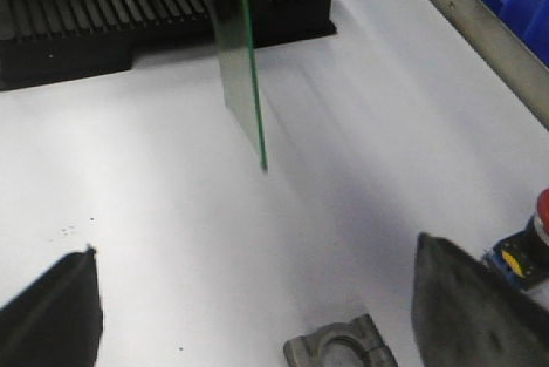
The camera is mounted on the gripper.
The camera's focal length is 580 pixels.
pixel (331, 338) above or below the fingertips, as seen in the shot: below
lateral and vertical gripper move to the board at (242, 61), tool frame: left 0.5 cm, up 2.5 cm
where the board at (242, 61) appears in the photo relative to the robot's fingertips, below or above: above
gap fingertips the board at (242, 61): 9.1 cm
